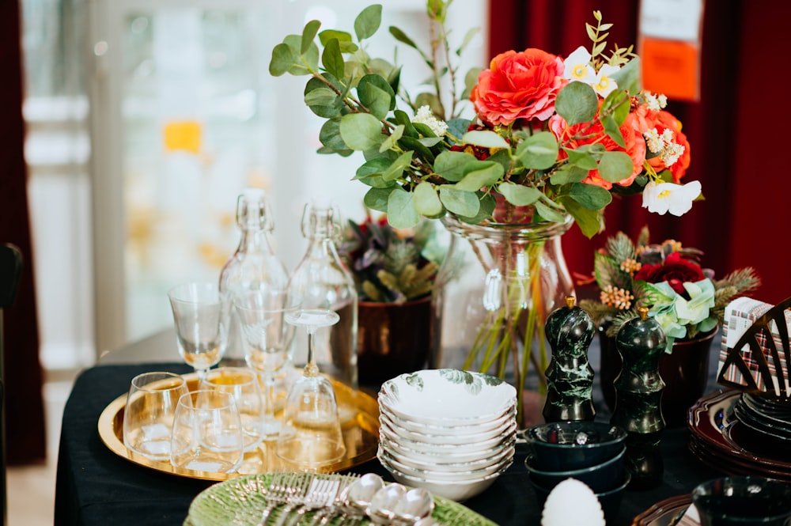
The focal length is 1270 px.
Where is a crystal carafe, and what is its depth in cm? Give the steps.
Pixel: (328, 295)
Edge pixels: (314, 205), (344, 421)
Size in pixels = √((344 - 314)² + (421 - 205)²) = 218 px
Real size ≈ 30.7 cm
Distance = focal length × real size / size in pixels = 1270 × 30.7 / 218 = 178.8 cm
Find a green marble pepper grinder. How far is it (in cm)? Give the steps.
Pixel: (641, 399)
Edge pixels: (640, 308), (643, 489)
Size in pixels = √((643 - 640)² + (489 - 308)²) = 181 px
Real size ≈ 21.4 cm
Distance = focal length × real size / size in pixels = 1270 × 21.4 / 181 = 150.2 cm
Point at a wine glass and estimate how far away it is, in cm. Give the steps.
Pixel: (311, 405)
Edge pixels: (309, 467), (312, 308)
Size in pixels = √((312 - 309)² + (467 - 308)²) = 159 px
Real size ≈ 20.0 cm
Distance = focal length × real size / size in pixels = 1270 × 20.0 / 159 = 159.7 cm
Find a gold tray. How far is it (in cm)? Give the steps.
Pixel: (264, 453)
Edge pixels: (105, 444), (378, 434)
Size in pixels = √((378 - 105)² + (444 - 434)²) = 273 px
Real size ≈ 35.4 cm
Distance = focal length × real size / size in pixels = 1270 × 35.4 / 273 = 164.7 cm
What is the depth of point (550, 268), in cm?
167.7
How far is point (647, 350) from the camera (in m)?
1.484
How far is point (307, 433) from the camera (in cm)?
162.0
